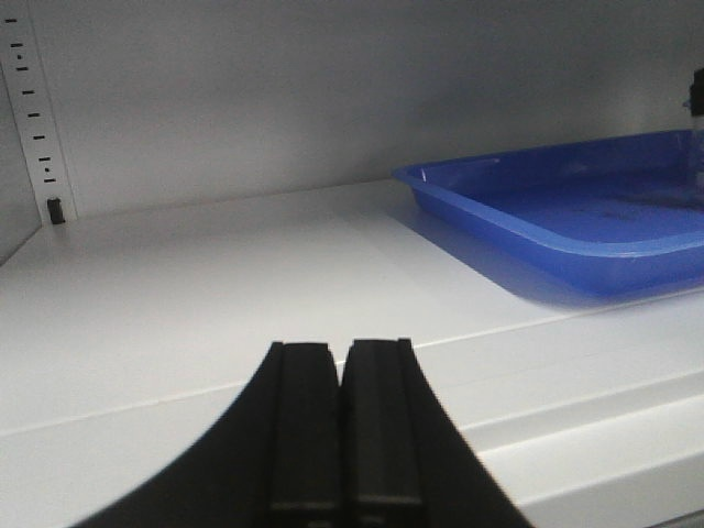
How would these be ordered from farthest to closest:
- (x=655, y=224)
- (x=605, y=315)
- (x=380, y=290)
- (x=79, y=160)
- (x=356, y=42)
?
(x=356, y=42), (x=79, y=160), (x=655, y=224), (x=380, y=290), (x=605, y=315)

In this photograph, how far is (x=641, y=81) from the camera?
0.646 metres

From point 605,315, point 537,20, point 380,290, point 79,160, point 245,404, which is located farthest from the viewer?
point 537,20

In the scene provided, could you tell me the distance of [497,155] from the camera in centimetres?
49.1

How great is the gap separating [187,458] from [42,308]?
28.1 centimetres

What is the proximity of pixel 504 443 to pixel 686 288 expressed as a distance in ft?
0.489

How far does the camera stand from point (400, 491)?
0.071 m

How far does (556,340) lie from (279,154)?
0.386 metres

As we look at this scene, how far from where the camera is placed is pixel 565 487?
0.158 meters

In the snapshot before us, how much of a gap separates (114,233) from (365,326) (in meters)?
0.294

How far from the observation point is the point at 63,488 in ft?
0.551

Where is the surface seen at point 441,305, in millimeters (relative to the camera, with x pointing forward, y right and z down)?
(268, 50, 33)

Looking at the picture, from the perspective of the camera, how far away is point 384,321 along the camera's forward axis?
10.16 inches

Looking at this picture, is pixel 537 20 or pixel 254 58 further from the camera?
pixel 537 20

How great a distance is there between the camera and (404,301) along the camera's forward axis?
0.277 metres

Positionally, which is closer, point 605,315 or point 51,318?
point 605,315

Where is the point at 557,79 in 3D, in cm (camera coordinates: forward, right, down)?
(61.7, 24.6, -18.0)

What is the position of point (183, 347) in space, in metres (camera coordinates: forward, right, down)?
(0.251, -0.072, 0.050)

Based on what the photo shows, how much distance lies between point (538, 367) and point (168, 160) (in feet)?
1.385

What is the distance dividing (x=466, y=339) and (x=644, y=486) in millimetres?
86

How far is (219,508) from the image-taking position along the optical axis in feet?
0.212

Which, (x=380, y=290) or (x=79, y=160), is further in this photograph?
(x=79, y=160)

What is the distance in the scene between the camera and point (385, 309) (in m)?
0.270
